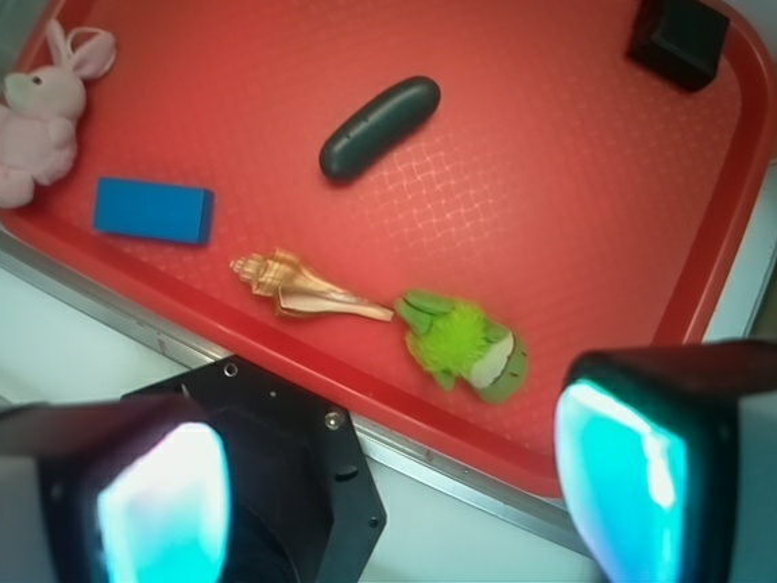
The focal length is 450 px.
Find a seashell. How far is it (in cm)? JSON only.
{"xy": [305, 286], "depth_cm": 21.4}
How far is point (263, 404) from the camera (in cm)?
22.1
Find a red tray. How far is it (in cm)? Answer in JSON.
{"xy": [735, 205], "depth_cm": 23.3}
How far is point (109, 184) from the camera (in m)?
0.23
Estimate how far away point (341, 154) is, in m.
0.22
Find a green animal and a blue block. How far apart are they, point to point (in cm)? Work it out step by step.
Green animal: at (464, 342), depth ≈ 20.2 cm
Blue block: at (153, 209), depth ≈ 22.6 cm
Difference across the image ≈ 16.9 cm
Depth difference = 22.6 - 20.2 = 2.4 cm
Total distance = √(difference across the image² + depth difference²) = √(16.9² + 2.4²) = 17.1 cm
